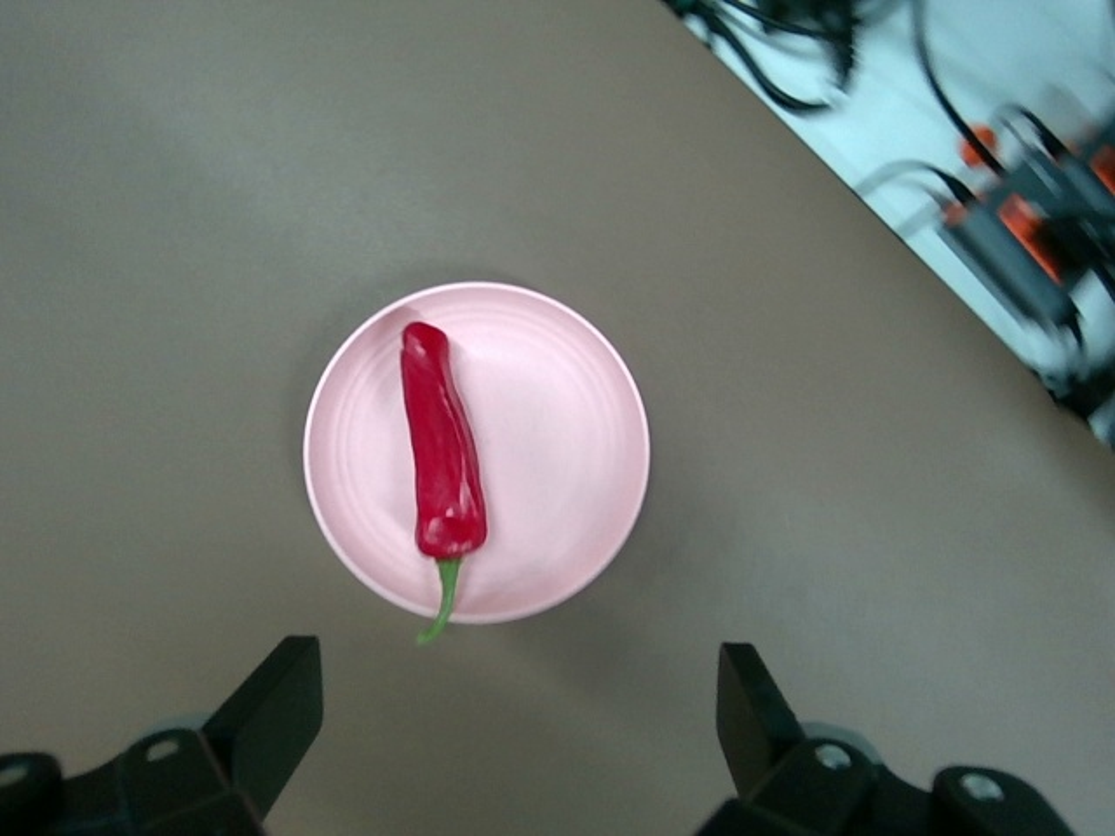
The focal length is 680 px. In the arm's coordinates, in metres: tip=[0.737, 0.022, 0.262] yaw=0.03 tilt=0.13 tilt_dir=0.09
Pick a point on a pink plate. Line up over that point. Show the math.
Pink plate: pixel (558, 434)
Going straight down, the gripper lands at: (494, 495)
Gap right in the image ≈ 0.040 m
Gap up in the image ≈ 0.036 m
Image right, in the arm's axes = (cos(yaw), sin(yaw)) = (cos(0.03), sin(0.03)) = (1.000, 0.030)
Image up, in the arm's axes = (-sin(yaw), cos(yaw)) = (-0.030, 1.000)
Move = gap right · image right + gap up · image up = 0.040 · (1.000, 0.030) + 0.036 · (-0.030, 1.000) = (0.039, 0.037) m
New position = tip + move = (0.737, 0.022) + (0.039, 0.037) = (0.776, 0.059) m
Distance to move = √(0.039² + 0.037²) = 0.054 m
Lined up already (within 0.02 m)? 0.054 ≥ 0.02, so no
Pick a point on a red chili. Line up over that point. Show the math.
Red chili: pixel (441, 446)
Going straight down, the gripper lands at: (494, 495)
Gap right in the image ≈ -0.029 m
Gap up in the image ≈ 0.035 m
Image right, in the arm's axes = (cos(yaw), sin(yaw)) = (cos(0.03), sin(0.03)) = (1.000, 0.030)
Image up, in the arm's axes = (-sin(yaw), cos(yaw)) = (-0.030, 1.000)
Move = gap right · image right + gap up · image up = -0.029 · (1.000, 0.030) + 0.035 · (-0.030, 1.000) = (-0.030, 0.034) m
New position = tip + move = (0.737, 0.022) + (-0.030, 0.034) = (0.707, 0.056) m
Distance to move = √((-0.030)² + 0.034²) = 0.045 m
Lined up already (within 0.02 m)? 0.045 ≥ 0.02, so no
